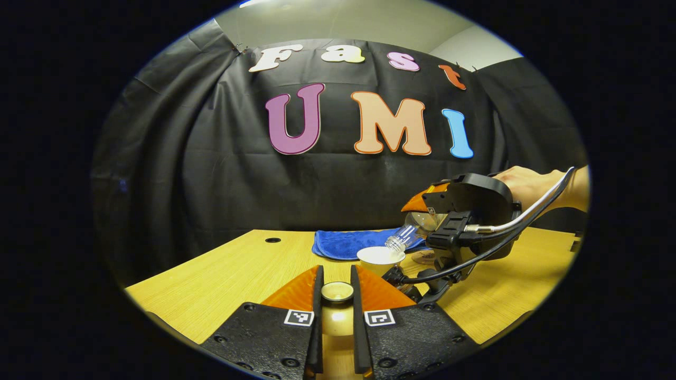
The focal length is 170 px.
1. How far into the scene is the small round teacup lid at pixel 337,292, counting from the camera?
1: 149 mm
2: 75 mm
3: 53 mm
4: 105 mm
4
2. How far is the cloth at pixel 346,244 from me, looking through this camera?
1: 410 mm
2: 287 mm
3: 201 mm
1
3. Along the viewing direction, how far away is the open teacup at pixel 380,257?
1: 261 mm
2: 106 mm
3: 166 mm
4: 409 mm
1
